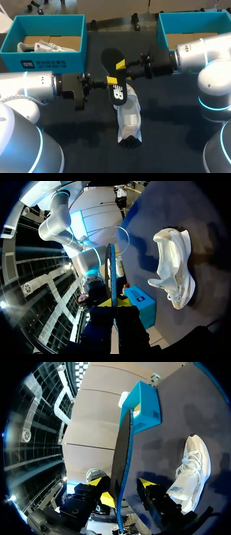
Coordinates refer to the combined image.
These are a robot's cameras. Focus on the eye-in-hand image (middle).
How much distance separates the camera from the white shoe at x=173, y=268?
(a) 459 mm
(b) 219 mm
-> b
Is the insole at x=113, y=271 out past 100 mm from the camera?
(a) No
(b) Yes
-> a
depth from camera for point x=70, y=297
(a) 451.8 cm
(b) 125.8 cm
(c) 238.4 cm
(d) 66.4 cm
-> a
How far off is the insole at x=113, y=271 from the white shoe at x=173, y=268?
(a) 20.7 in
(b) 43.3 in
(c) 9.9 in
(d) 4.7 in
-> c
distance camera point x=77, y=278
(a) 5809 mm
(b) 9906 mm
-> a
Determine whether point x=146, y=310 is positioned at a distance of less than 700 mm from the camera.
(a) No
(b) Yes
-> b
